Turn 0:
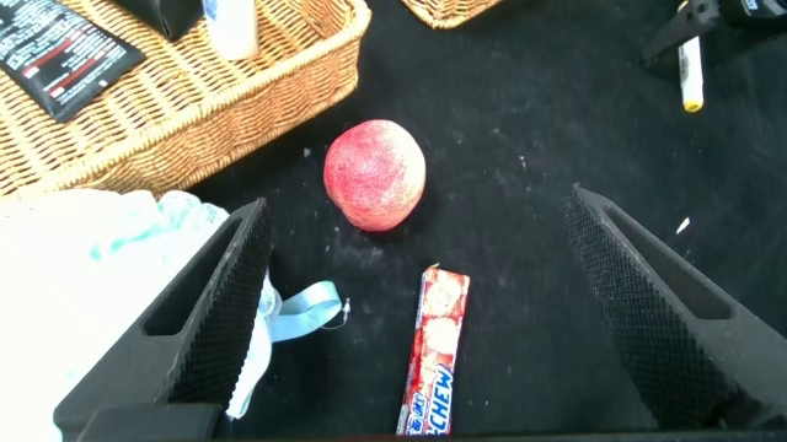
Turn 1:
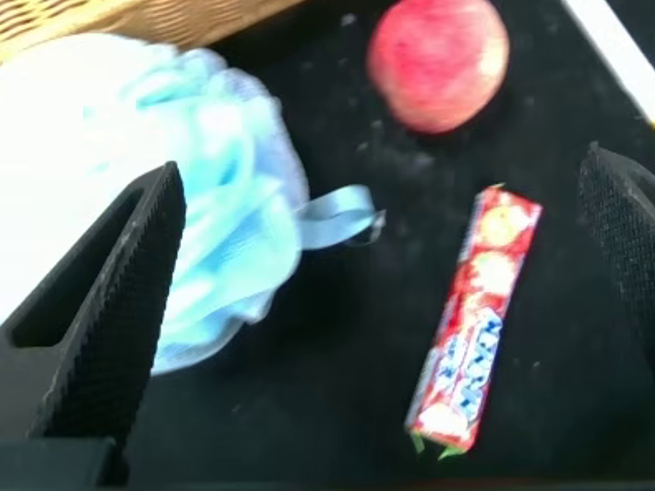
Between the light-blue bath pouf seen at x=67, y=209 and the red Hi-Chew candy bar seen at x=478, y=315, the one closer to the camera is the light-blue bath pouf.
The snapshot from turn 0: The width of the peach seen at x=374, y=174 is 6.4 centimetres.
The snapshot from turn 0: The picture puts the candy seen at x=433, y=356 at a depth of 24.3 centimetres.
